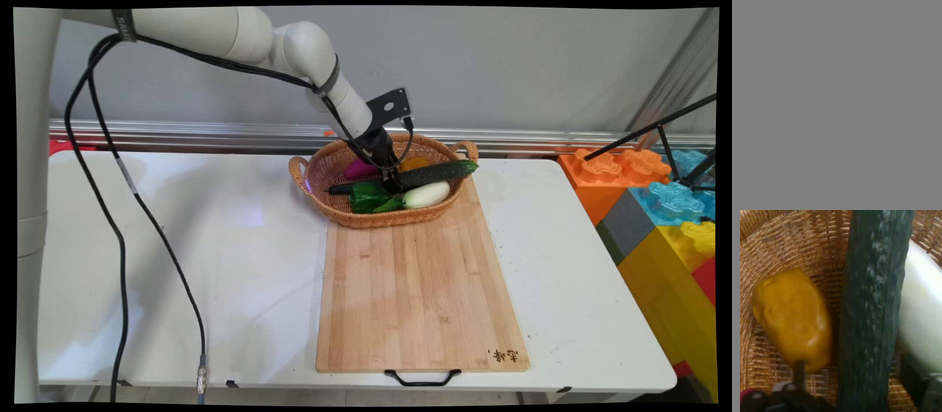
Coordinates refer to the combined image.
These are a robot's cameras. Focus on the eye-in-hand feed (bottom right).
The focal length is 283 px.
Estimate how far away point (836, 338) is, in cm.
22.0
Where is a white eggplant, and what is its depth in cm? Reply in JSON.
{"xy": [927, 317], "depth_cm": 19.0}
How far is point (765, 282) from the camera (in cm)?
22.9
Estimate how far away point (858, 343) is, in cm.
18.6
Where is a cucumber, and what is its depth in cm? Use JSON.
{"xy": [871, 304], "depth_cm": 18.2}
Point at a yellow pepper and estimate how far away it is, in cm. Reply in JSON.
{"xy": [794, 317], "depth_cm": 21.4}
